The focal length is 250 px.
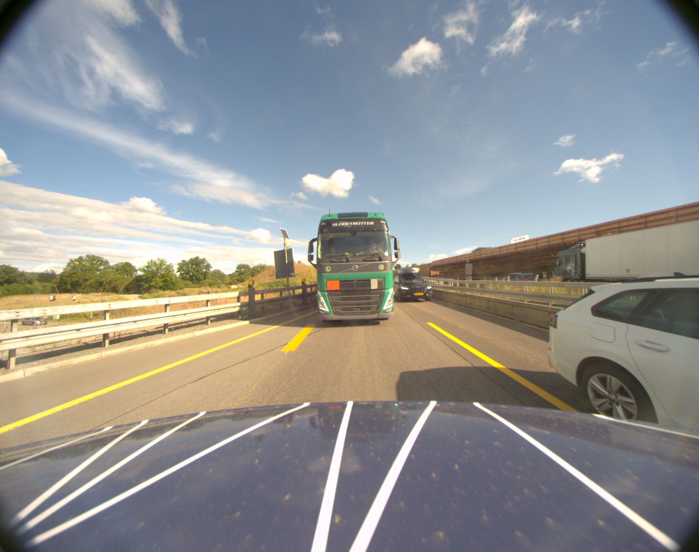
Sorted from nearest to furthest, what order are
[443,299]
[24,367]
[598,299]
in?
[598,299]
[24,367]
[443,299]

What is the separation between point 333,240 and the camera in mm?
7665

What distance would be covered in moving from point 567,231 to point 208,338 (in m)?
34.0

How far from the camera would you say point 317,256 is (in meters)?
7.56

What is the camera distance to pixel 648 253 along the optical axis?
48.4ft

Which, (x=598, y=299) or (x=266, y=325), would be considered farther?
(x=266, y=325)

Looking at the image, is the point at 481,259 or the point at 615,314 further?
the point at 481,259

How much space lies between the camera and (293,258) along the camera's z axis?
13.6 meters

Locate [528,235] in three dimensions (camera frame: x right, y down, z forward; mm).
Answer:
(23081, -5547, 31852)

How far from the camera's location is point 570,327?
2.87 metres

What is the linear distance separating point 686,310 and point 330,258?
750cm

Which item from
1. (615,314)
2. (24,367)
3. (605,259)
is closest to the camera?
(615,314)

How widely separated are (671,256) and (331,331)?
19.5 m

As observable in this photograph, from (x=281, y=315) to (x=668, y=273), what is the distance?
69.5 feet

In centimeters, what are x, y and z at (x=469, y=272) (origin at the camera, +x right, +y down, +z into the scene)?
(2101, -112, 4340)

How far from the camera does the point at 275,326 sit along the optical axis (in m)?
8.87

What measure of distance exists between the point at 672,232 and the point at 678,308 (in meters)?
19.4

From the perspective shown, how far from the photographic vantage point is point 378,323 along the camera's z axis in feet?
28.8

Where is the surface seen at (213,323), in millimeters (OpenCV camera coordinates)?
(-5283, 1742, 9477)

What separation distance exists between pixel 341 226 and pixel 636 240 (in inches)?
777

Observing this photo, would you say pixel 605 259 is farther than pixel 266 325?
Yes

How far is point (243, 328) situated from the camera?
8530 millimetres

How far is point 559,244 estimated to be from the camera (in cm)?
2714
